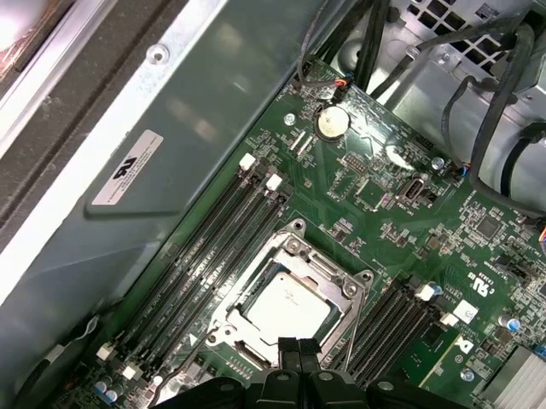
In the depth comparison of the thin rod seen at column 351, row 344 and the point at column 39, row 132, the closer one is the point at column 39, row 132.
The camera is separated from the cpu cover seen at column 323, row 268 by 215 mm.
When the point at column 422, row 218 and the point at column 20, row 331 are compared by camera distance, the farther is the point at column 422, row 218.
